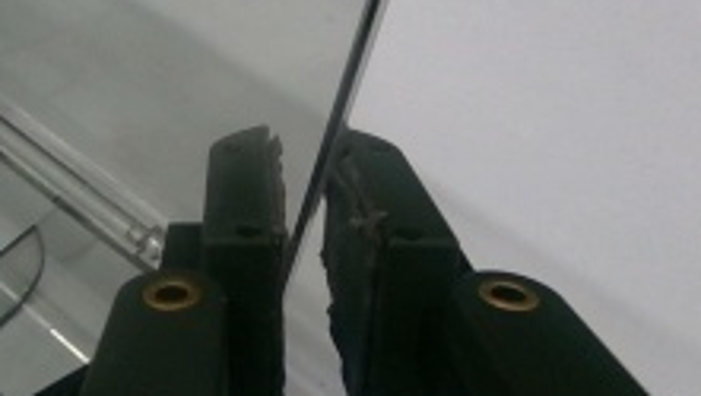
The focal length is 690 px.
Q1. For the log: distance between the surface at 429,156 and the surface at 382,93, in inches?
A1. 1.2 inches

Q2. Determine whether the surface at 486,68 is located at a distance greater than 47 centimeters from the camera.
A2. no

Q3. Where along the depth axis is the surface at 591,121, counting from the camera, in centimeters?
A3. 24.7 centimeters

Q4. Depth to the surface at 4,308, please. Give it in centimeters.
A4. 16.4 centimeters

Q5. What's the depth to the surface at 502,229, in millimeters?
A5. 212 millimeters

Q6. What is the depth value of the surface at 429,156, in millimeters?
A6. 224 millimeters

